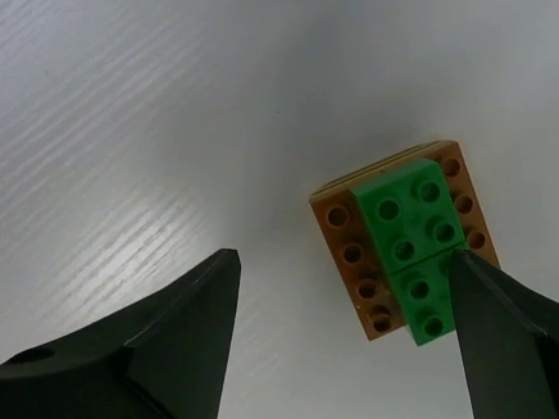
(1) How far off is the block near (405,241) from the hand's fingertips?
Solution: about 3.5 cm
